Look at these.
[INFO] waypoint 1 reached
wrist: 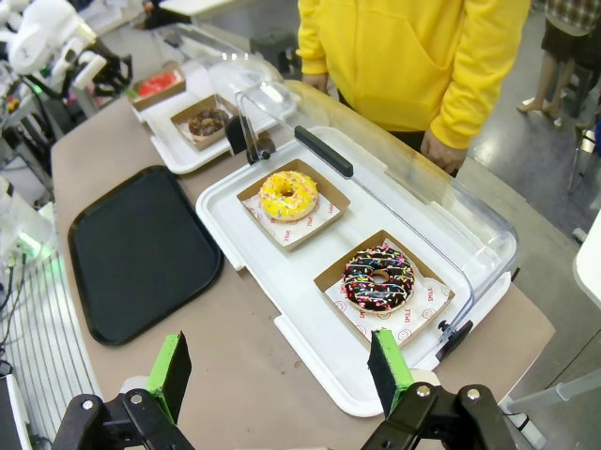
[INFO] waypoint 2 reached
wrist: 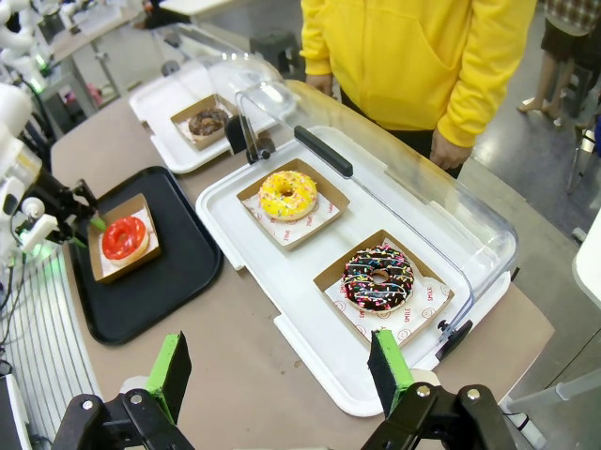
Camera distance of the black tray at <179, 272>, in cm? 52.0 cm.
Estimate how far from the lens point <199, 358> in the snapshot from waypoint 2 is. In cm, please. 43.4 cm.
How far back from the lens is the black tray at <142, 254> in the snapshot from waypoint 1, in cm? 55.2 cm.
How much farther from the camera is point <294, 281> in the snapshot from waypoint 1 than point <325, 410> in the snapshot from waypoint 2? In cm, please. 10.4 cm.
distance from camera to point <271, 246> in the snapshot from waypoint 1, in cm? 52.0 cm.
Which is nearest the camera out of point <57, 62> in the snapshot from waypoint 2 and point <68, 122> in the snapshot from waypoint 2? Point <57, 62> in the snapshot from waypoint 2.
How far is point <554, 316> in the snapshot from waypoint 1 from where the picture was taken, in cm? 117.2 cm.
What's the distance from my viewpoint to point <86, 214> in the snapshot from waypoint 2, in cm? 53.4 cm.
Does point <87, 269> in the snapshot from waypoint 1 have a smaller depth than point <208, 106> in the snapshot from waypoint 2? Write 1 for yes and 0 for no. 1
